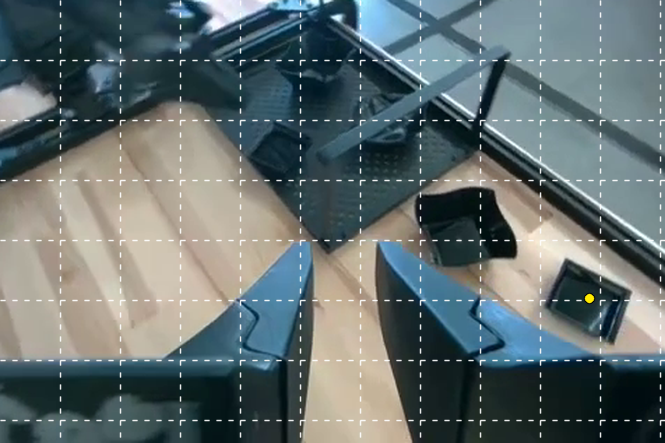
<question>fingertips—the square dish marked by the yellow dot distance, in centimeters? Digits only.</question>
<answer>41.9</answer>
